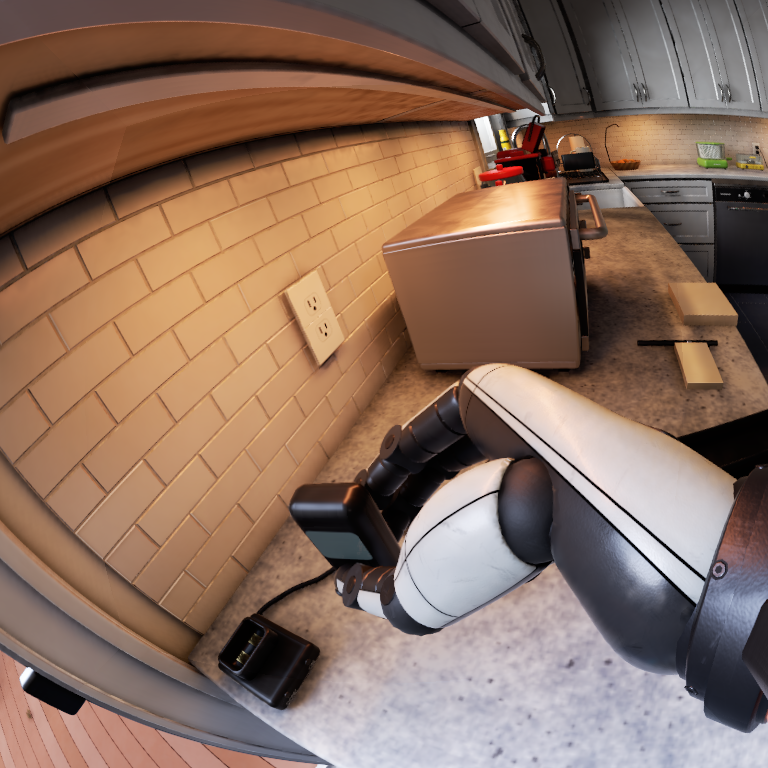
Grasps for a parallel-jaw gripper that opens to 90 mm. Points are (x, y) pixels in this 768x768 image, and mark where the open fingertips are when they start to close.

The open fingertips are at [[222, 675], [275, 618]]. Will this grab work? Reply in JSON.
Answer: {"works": true}

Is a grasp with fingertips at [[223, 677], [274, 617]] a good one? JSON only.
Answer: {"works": true}

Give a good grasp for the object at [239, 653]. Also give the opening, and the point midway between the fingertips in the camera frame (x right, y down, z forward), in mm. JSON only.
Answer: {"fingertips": [[243, 692], [284, 622]], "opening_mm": 90, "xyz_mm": [-119, 273, 298]}

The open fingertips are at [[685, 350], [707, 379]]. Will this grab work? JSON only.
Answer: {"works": false, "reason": "too_narrow"}

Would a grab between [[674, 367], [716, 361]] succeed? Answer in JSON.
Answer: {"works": true}

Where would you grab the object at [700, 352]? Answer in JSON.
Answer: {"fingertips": [[674, 366], [717, 361]]}

